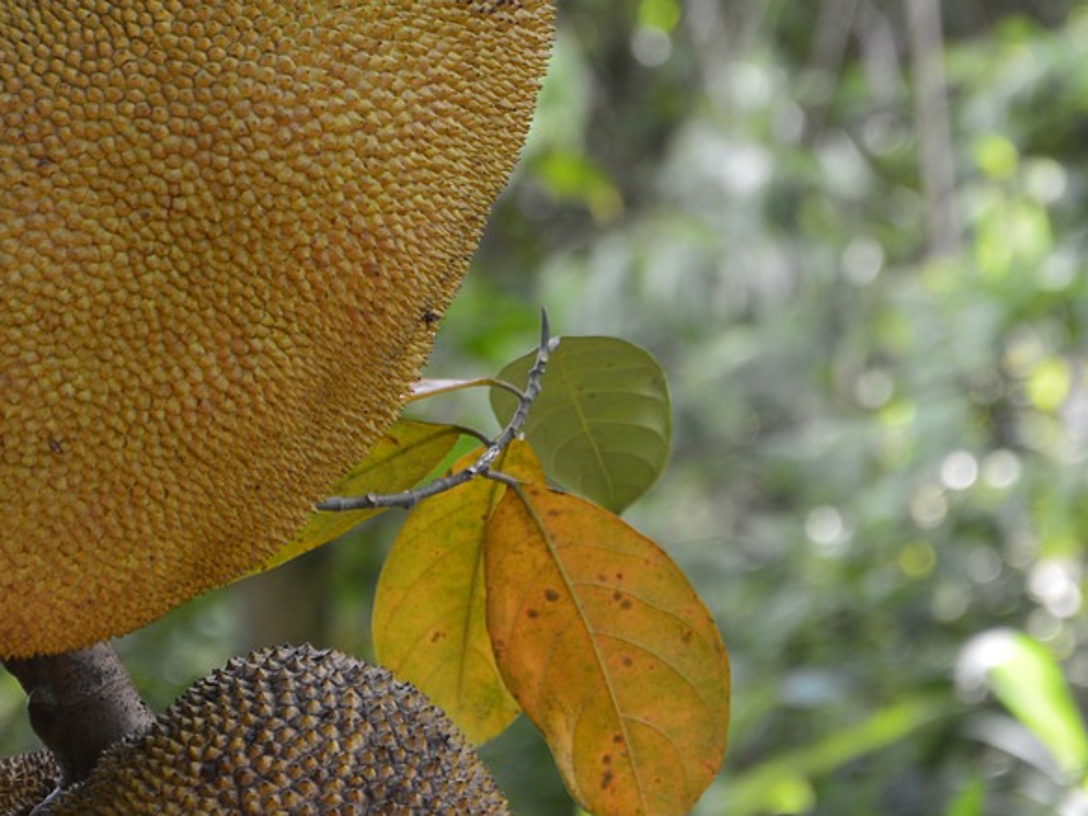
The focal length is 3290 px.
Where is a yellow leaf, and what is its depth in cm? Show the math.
Position in the image: (605, 655)
Opposite edges: (525, 486), (681, 815)
Apparent size = √((681 - 525)² + (815 - 486)²) = 364 px
Real size ≈ 13.8 cm
Distance = focal length × real size / apparent size = 3290 × 13.8 / 364 = 124.7 cm
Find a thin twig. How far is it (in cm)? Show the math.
Position in the image: (477, 461)
Opposite edges: (317, 510), (551, 355)
Apparent size = √((551 - 317)² + (510 - 355)²) = 281 px
Real size ≈ 10.5 cm
Distance = focal length × real size / apparent size = 3290 × 10.5 / 281 = 122.9 cm
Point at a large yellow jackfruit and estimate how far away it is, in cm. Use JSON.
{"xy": [164, 105], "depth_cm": 105.5}
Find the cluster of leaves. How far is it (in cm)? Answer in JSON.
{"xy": [551, 580], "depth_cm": 125.0}
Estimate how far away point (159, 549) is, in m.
1.059
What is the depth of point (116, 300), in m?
1.042
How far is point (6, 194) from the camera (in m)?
1.039
